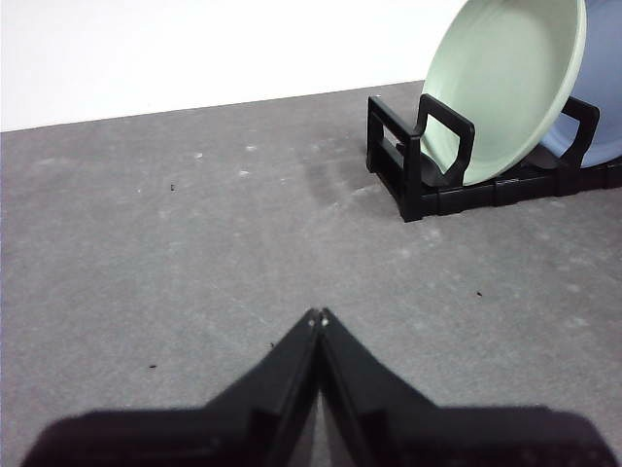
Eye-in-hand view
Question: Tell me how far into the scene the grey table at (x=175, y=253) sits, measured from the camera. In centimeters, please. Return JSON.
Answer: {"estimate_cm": 36.3}

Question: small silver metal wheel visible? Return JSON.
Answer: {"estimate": false}

